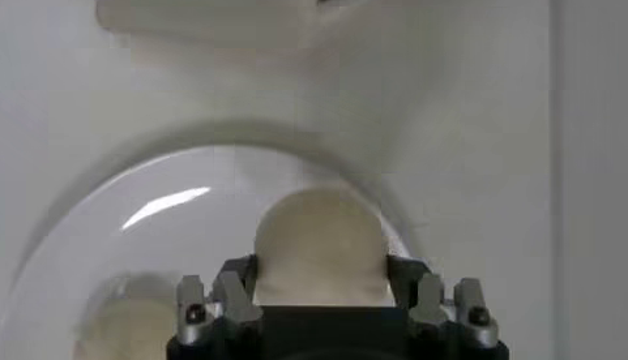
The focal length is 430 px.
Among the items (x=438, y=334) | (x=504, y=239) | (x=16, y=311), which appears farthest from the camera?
(x=504, y=239)

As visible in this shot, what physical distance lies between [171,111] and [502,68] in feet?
0.964

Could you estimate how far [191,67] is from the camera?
33.9 cm

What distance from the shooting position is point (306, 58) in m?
0.357

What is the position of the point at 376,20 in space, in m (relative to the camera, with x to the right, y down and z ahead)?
(0.054, -0.139, 0.368)

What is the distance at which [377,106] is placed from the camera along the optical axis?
14.46 inches

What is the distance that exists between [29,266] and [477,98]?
38.2 centimetres

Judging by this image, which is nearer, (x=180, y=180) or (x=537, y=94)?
(x=180, y=180)

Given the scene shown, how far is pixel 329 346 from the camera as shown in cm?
14.5

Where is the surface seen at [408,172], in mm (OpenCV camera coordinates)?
(81, -6, 371)

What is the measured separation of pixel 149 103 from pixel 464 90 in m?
0.270

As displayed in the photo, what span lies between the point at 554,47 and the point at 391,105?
0.172 meters

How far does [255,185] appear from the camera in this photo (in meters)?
0.339

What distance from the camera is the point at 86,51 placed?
32.5 cm

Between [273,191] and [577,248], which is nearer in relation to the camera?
[273,191]

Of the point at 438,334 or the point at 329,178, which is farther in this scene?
the point at 329,178

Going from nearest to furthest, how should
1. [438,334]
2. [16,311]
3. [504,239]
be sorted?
[438,334] < [16,311] < [504,239]

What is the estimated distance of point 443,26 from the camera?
38.0 centimetres

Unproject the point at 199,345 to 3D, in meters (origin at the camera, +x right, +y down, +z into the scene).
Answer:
(-0.038, 0.054, 0.142)

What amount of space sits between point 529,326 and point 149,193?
1.138 feet

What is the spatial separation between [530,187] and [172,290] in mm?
322

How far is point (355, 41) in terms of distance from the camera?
0.365 m

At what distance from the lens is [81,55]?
324mm
